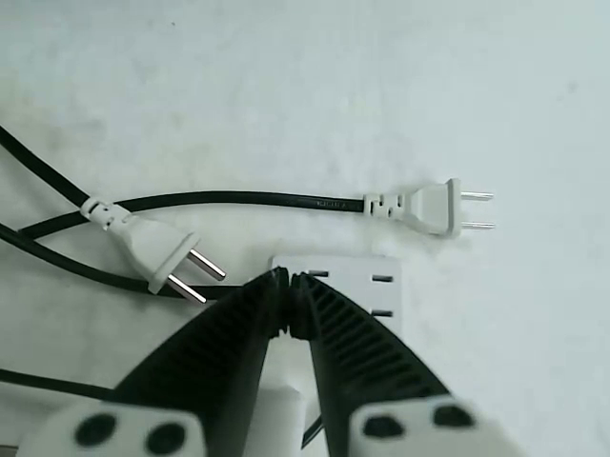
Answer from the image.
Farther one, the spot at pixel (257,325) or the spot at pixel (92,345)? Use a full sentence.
Between the spot at pixel (92,345) and the spot at pixel (257,325), the one that lies farther from the camera is the spot at pixel (92,345).
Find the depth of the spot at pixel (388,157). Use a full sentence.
The depth of the spot at pixel (388,157) is 190 mm.
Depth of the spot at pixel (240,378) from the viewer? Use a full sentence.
The range from the camera to the spot at pixel (240,378) is 91 mm.
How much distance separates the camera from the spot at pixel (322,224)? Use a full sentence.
Judging by eye, the spot at pixel (322,224) is 177 mm from the camera.
